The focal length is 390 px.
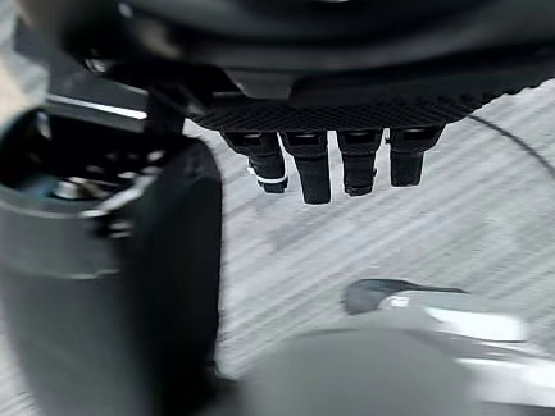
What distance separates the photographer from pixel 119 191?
59 mm

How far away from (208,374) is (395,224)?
1.754ft

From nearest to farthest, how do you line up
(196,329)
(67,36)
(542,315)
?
1. (67,36)
2. (196,329)
3. (542,315)

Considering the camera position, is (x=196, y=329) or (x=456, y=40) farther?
(x=196, y=329)

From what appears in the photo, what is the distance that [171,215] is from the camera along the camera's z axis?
6.5 centimetres

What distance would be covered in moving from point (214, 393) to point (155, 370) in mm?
12

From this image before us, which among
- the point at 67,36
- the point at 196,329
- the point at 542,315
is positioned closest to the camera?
the point at 67,36

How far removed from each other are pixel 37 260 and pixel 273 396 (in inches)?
2.28

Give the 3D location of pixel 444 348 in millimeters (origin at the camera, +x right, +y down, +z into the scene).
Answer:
(51, 43, 113)

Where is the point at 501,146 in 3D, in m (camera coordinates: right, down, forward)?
(0.329, -0.090, 0.541)

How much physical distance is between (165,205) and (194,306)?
0.020m

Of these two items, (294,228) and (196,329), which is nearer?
(196,329)

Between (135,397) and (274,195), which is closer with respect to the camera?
(135,397)

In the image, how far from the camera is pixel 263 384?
0.299 ft

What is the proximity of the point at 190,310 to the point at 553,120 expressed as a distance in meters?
0.631

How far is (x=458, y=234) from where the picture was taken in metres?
0.543

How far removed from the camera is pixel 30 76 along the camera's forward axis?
0.722m

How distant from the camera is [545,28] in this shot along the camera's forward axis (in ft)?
0.160

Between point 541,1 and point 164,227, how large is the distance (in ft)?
0.199

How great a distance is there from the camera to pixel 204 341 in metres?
0.073

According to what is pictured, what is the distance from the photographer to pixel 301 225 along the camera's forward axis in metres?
0.602

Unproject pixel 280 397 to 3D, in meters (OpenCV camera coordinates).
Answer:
(0.001, 0.044, 0.088)

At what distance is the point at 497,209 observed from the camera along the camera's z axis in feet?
1.745
